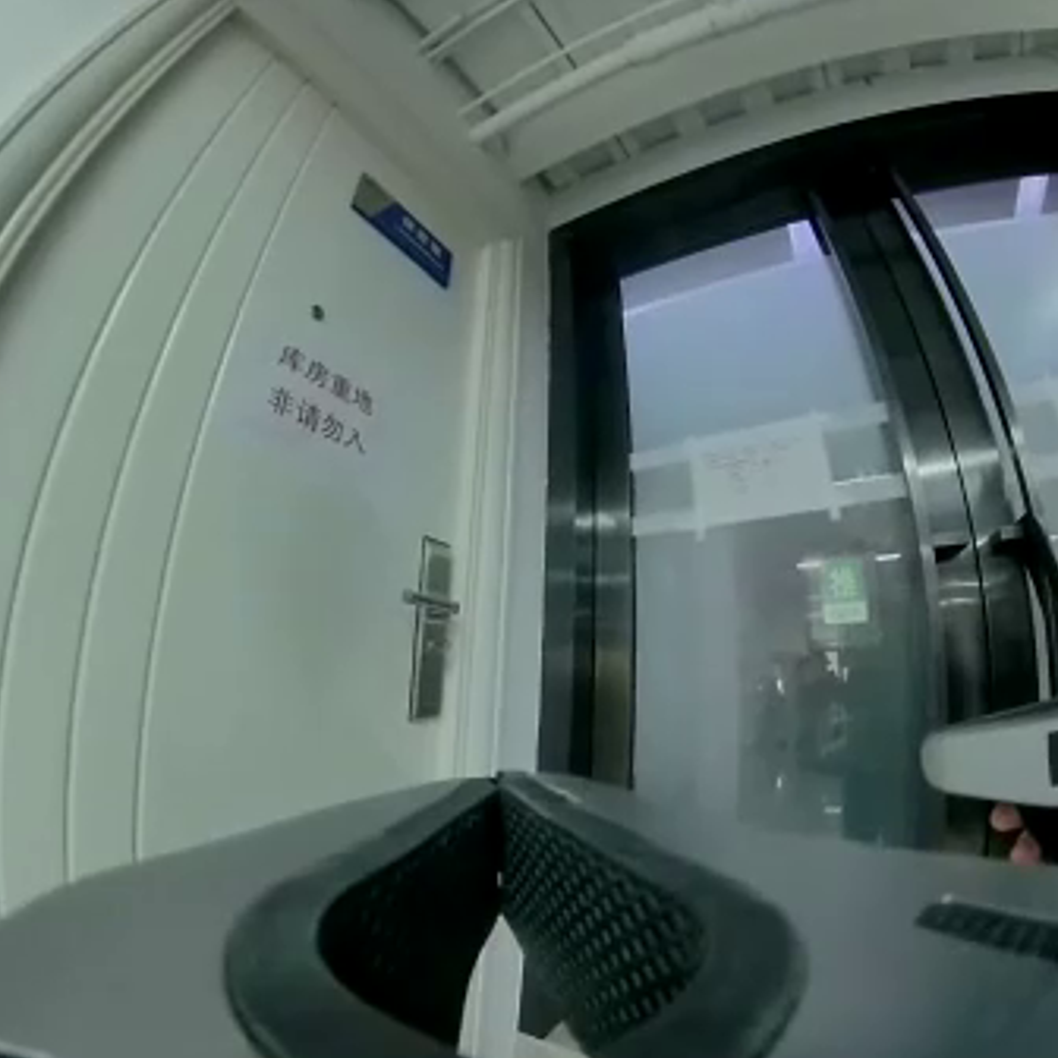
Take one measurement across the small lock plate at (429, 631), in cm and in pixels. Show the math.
Actual size ≈ 33.2 cm
Edge pixels: (428, 536), (437, 716)
Apparent size = √((437 − 428)² + (716 − 536)²) = 180 px
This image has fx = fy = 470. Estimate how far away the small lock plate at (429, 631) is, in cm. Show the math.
Depth = focal length × actual size / apparent size = 470 × 33.2 / 180 = 86.7 cm
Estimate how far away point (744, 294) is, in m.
1.162
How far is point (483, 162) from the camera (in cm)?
116.3
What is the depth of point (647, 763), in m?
1.022
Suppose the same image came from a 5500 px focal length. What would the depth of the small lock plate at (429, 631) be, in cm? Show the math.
Depth = focal length × actual size / apparent size = 5500 × 33.2 / 180 = 1014.4 cm
